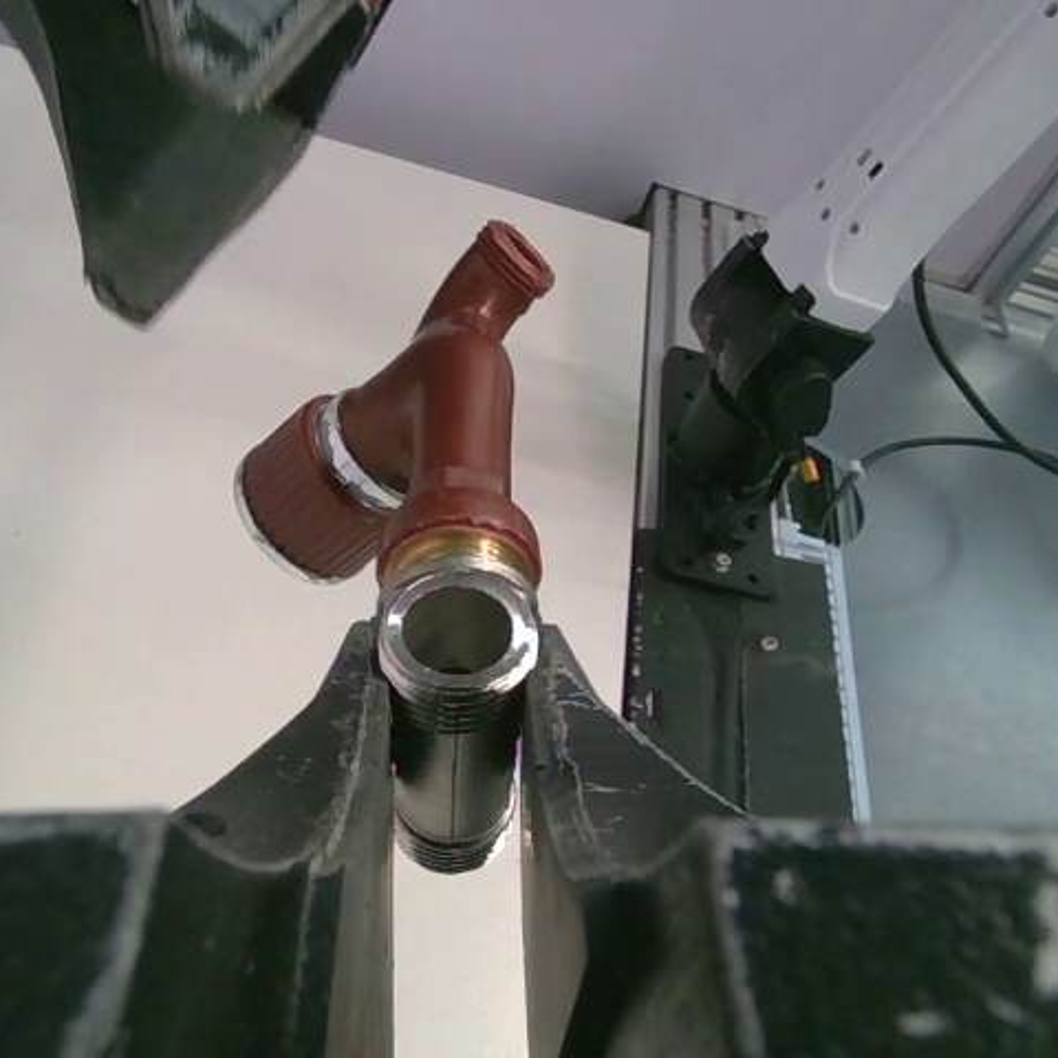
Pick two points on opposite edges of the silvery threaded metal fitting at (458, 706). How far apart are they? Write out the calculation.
Actual size ~ 5.2 cm
Opposite edges: (458, 532), (458, 871)
Apparent size = 871 - 532 = 339 px
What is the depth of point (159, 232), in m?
0.21
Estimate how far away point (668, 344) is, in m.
0.68
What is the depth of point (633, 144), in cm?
77.6
